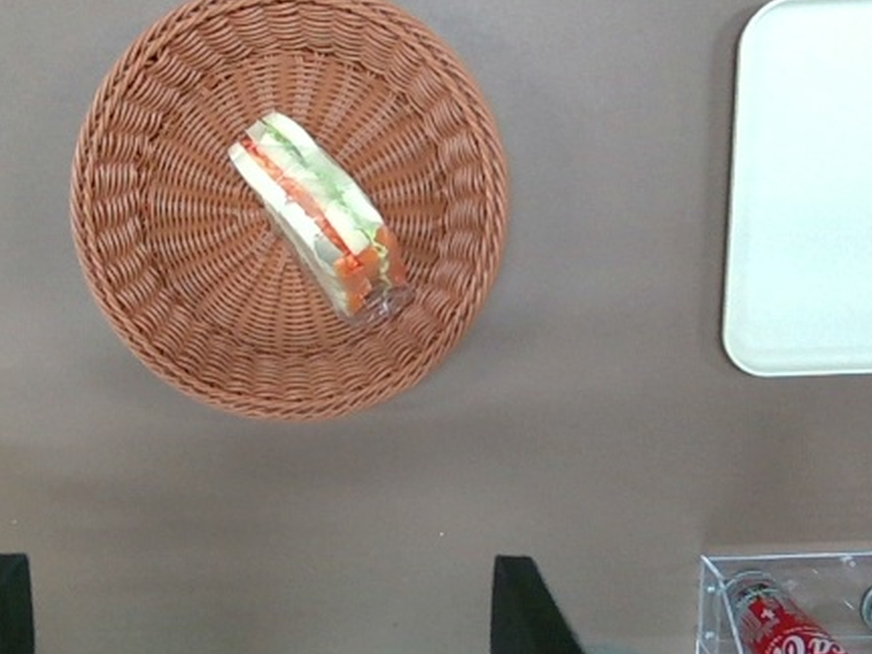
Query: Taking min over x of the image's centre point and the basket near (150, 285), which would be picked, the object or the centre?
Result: the object
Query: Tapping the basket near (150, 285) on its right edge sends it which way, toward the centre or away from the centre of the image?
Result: away from the centre
